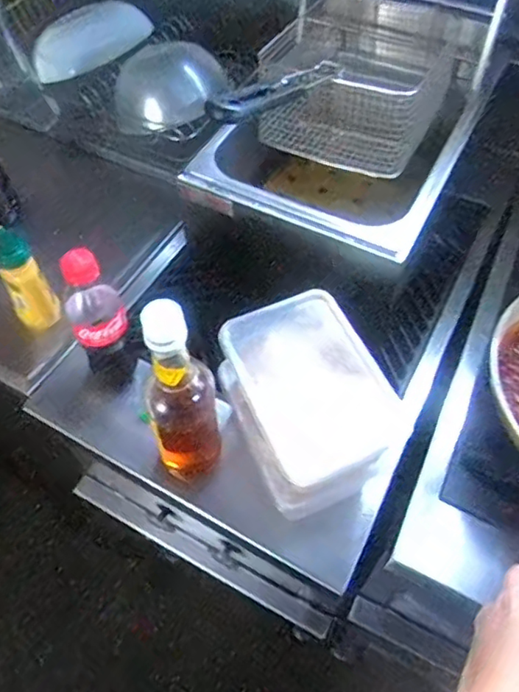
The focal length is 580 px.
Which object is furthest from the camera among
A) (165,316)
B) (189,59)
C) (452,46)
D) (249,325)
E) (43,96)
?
(43,96)

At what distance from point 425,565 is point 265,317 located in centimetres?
28.1

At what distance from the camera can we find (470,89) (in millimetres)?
707

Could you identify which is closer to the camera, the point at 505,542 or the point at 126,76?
the point at 505,542

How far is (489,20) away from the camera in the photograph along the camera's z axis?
0.635 meters

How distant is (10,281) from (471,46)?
0.611m

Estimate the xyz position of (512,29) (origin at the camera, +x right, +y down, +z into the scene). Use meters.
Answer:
(0.336, -0.420, 0.737)

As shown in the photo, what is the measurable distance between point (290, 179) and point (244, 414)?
15.34 inches

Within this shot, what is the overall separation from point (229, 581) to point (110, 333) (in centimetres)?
38.9

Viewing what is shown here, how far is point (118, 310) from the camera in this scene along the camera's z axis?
0.594 meters

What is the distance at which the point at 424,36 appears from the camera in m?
0.682

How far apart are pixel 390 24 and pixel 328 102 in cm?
21.1

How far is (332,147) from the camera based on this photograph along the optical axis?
2.030 ft

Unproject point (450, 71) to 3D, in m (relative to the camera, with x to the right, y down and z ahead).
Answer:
(0.242, -0.348, 0.708)

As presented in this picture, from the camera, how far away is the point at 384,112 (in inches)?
22.33

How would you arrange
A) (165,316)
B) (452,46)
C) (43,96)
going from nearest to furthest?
(165,316) < (452,46) < (43,96)

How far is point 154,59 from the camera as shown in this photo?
791 mm

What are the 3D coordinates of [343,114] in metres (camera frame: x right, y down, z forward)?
(0.087, -0.240, 0.584)

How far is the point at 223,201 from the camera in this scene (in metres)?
0.647

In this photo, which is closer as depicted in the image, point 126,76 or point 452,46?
point 452,46

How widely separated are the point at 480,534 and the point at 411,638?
0.245m

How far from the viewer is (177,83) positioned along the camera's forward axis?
2.619 ft

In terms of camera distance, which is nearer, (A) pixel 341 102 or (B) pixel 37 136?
(A) pixel 341 102
